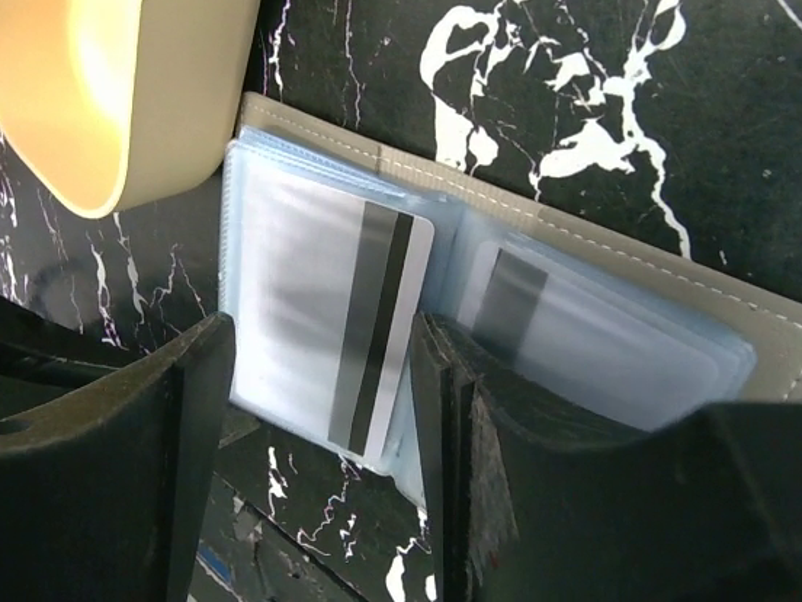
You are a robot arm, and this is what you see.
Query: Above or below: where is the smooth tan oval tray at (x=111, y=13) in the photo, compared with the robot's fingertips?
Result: above
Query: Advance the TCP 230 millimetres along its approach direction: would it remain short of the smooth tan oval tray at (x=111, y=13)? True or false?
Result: false
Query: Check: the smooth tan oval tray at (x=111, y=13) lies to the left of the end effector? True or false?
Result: true
